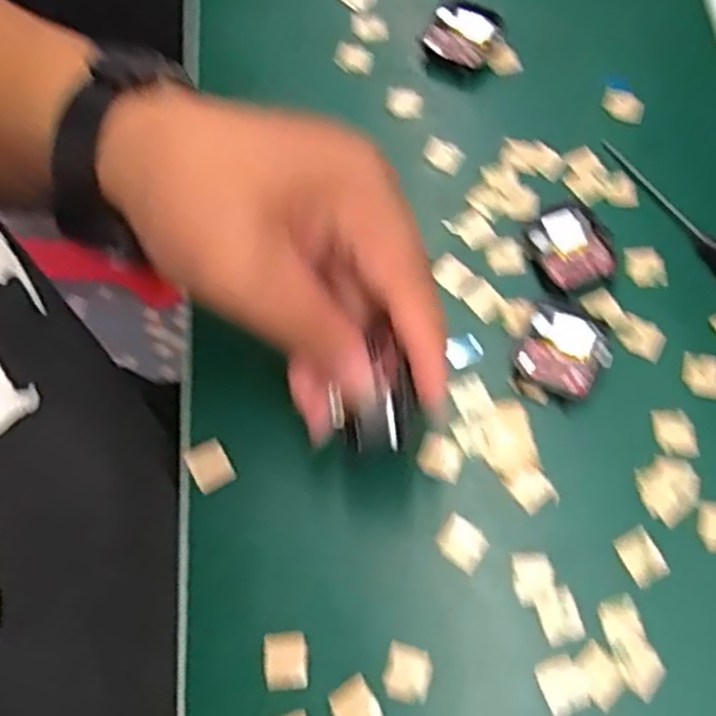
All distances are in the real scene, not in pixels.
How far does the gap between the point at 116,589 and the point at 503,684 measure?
15.0 cm

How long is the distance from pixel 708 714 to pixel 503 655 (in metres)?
0.083

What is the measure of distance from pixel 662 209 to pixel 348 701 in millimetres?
270

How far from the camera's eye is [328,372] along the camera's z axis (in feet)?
0.936

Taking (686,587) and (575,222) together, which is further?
(575,222)

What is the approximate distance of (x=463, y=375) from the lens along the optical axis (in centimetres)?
35.2

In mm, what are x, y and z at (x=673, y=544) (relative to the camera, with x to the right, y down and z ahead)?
(134, 80, 311)

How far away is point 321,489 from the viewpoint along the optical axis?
340 mm

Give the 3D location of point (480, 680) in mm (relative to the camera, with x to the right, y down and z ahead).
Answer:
(50, 128, 304)

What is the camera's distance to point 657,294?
1.166 feet

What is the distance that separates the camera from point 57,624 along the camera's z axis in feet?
0.841

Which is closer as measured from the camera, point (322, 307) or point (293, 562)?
point (322, 307)

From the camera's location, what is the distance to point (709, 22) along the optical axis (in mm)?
413

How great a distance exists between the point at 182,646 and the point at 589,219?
0.263 metres

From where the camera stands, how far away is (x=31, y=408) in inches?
10.22

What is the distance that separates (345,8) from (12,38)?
0.195 m

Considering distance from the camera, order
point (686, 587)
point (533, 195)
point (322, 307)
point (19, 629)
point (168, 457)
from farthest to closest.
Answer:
point (533, 195) > point (168, 457) > point (686, 587) > point (322, 307) > point (19, 629)

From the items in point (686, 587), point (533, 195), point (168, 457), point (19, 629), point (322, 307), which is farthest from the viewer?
point (533, 195)

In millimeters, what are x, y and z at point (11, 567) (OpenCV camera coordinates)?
(-98, 61, 243)

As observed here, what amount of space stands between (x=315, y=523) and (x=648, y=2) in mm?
346

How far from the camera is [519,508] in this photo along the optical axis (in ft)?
1.062

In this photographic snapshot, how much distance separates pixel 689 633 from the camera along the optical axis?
296 millimetres

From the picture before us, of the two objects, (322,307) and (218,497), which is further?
(218,497)
